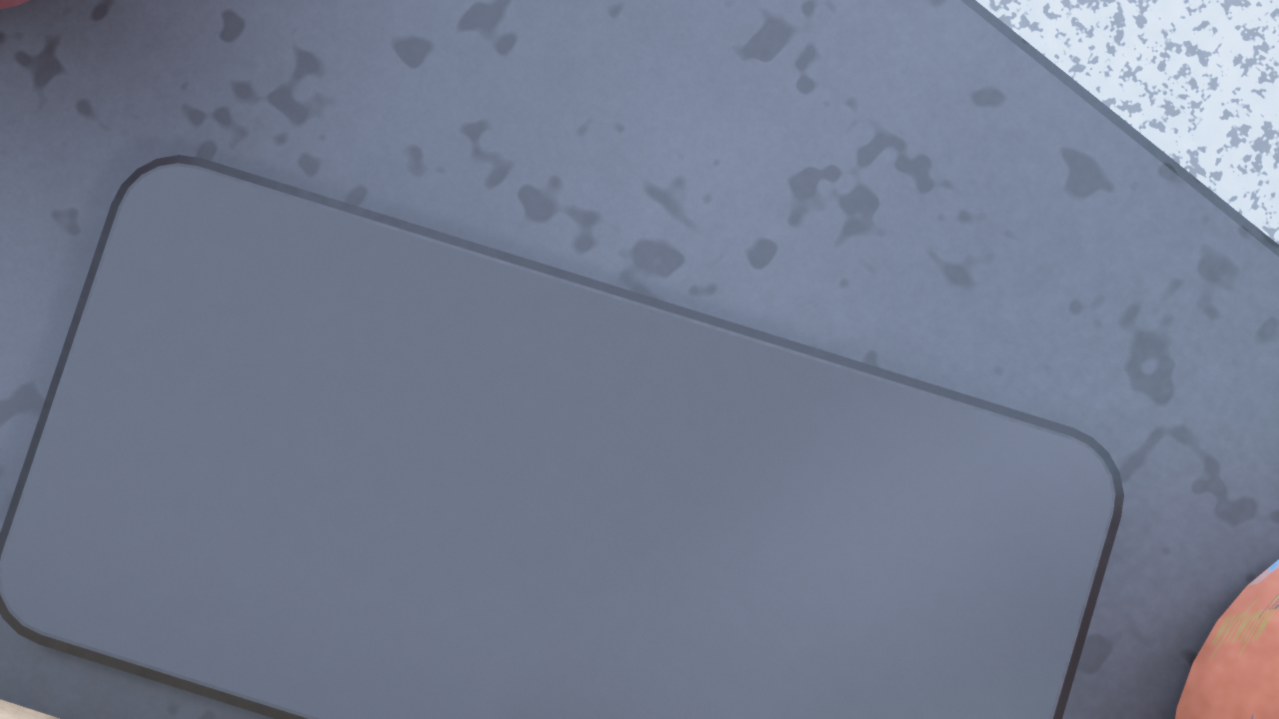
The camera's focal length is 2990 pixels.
### i need the depth for the point at (411, 393)
A rough figure will do. Spell it out.
forty-three centimetres

### What is the direct line distance between the point at (818, 133) and the point at (466, 121)? A rough figure will do. Spell it out.
five centimetres

### Which is more close to camera, the point at (818, 133) or the point at (1254, 705)?
the point at (1254, 705)

### Depth estimate for the point at (554, 514), please. A rough figure will do. Spell it out.
forty-three centimetres

### The point at (808, 353) is how far from the camera? A rough figure will do. Spell it out.
forty-three centimetres

### Next, the distance between the point at (411, 393) and the point at (1254, 705). A rough figure will do. Spell it out.
thirteen centimetres

